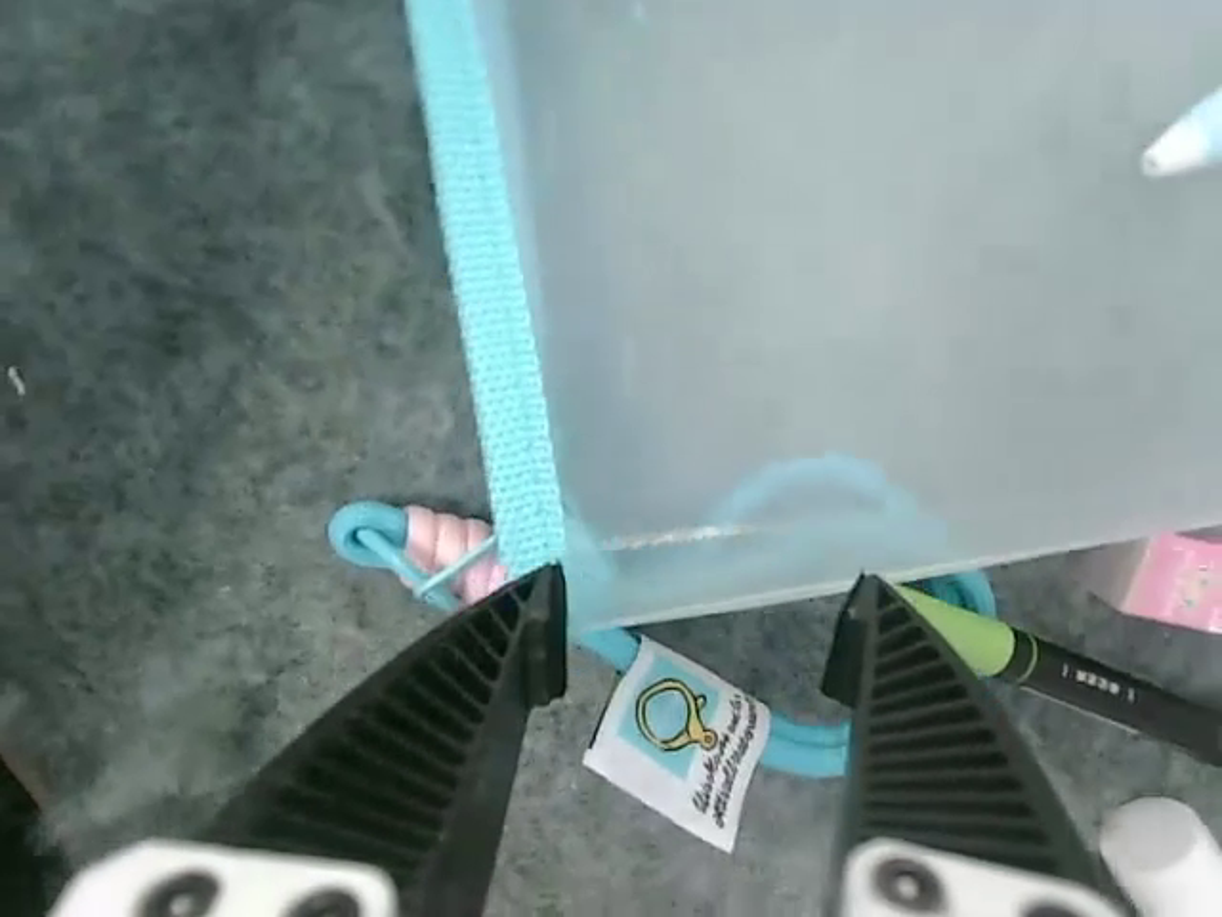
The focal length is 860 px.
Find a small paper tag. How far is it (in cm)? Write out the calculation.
Position in the image: (680, 736)
Edges: (610, 703), (749, 778)
Span in the image = √((749 − 610)² + (778 − 703)²) = 158 px
True span ≈ 3.3 cm
Distance from the camera = focal length × true span ÷ span in the image = 860 × 3.3 ÷ 158 = 18.0 cm
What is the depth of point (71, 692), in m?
0.161
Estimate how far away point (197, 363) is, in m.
0.147
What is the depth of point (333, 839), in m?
0.080
